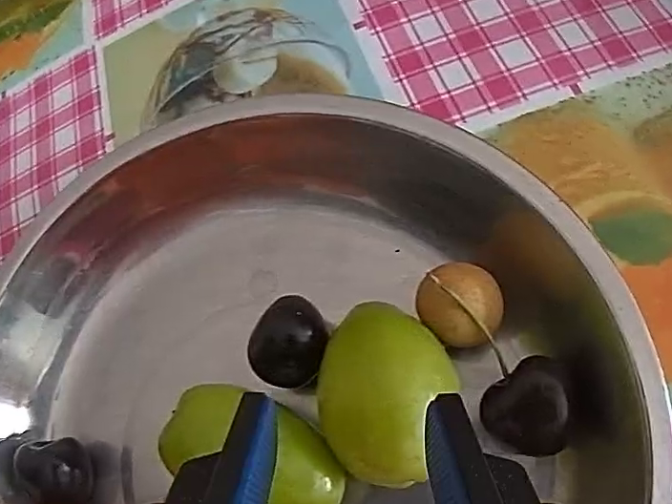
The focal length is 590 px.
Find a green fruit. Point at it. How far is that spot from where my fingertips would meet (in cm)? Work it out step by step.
Where the fingertips would meet: pixel (349, 416), depth ≈ 12.9 cm
Green fruit: pixel (384, 367), depth ≈ 15.1 cm
Ahead = object depth − fingertip depth = 15.1 − 12.9 = 2.2 cm
Right of the fingertips ≈ 0.9 cm
Down from the fingertips ≈ -0.7 cm
Total distance = √(ahead² + right² + down²) = √(2.2² + 0.9² + (-0.7)²) = 2.5 cm
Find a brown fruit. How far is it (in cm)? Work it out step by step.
Position in the image: (458, 299)
Opposite edges: (429, 271), (492, 334)
Span in the image = √((492 − 429)² + (334 − 271)²) = 89 px
Physical span ≈ 2.6 cm
Distance = focal length × physical span ÷ span in the image = 590 × 2.6 ÷ 89 = 17.2 cm
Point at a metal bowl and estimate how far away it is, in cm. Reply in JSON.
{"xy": [135, 290], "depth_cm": 21.2}
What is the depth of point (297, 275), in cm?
20.1
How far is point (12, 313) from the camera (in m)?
0.193
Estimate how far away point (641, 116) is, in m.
0.193
